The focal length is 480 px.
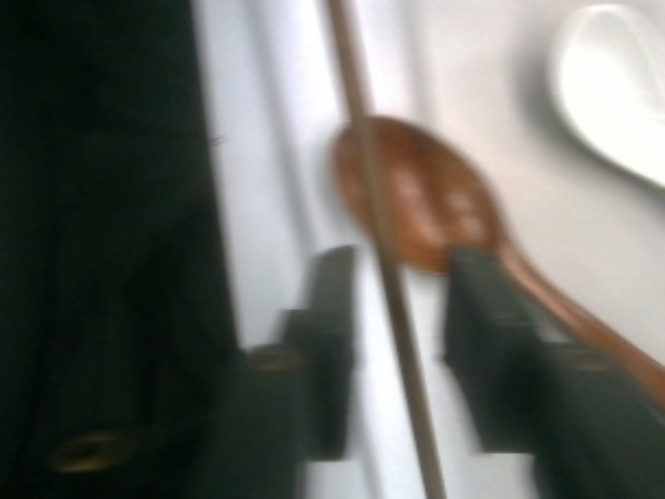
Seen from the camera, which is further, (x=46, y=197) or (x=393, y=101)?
(x=46, y=197)

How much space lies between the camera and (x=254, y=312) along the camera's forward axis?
6.40 inches

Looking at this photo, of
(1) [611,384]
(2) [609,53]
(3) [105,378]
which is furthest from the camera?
(3) [105,378]

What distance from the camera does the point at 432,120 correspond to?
169 millimetres

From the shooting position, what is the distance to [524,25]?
17.2 centimetres

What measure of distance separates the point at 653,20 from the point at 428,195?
0.388ft

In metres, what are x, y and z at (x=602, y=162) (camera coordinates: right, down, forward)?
(0.100, -0.032, 0.168)

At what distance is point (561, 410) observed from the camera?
0.061 meters

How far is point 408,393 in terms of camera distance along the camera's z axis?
160 millimetres

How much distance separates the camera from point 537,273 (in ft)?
0.513

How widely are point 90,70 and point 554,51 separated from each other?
0.635ft

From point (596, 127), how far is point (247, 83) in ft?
0.398

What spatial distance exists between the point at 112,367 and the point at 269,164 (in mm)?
106

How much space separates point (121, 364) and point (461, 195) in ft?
0.487

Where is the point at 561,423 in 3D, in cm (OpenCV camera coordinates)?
(3.0, 2.3, 6.0)

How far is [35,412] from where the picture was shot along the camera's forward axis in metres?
0.193

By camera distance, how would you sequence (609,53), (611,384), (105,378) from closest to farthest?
(611,384) → (609,53) → (105,378)

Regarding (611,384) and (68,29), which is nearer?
(611,384)

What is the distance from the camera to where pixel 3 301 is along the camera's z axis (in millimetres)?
182

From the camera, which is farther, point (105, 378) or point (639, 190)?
point (105, 378)

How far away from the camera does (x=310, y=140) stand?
168 millimetres

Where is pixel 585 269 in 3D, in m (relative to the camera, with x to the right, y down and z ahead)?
(0.091, 0.007, 0.165)

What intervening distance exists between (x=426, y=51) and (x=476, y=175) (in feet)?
0.175
